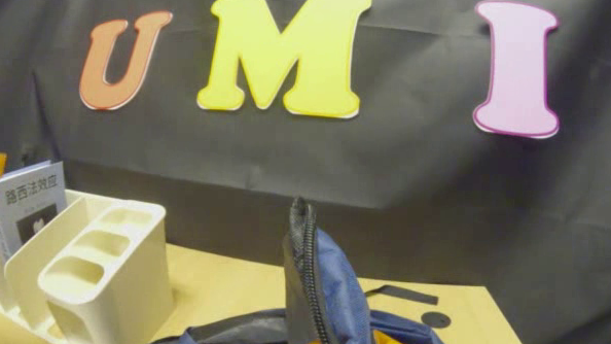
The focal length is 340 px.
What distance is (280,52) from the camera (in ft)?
2.180

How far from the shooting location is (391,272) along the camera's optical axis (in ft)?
2.173

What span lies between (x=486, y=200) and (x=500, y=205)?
0.107 feet

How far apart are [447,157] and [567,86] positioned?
0.963 feet

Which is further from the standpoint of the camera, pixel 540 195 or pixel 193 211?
pixel 193 211

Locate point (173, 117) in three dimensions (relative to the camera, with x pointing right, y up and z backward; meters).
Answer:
(-0.308, 0.149, -0.739)

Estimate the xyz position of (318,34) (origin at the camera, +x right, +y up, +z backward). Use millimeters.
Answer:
(18, 318, -636)

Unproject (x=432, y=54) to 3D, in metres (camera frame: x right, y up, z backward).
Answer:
(0.227, 0.258, -0.569)

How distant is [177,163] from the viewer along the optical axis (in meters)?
0.736

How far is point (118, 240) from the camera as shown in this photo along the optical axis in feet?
1.387

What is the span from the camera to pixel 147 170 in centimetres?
75.6

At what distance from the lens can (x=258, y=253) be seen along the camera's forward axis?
0.718 m

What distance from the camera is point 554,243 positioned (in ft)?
1.734

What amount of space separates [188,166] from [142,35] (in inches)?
17.35

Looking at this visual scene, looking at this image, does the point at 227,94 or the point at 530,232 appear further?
the point at 227,94

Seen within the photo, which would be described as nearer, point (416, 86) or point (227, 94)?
point (416, 86)

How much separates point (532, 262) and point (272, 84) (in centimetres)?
67.8

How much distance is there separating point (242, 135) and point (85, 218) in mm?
366

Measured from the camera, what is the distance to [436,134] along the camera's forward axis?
57.2 centimetres

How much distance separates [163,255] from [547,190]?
2.267 feet

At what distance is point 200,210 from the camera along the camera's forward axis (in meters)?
0.732
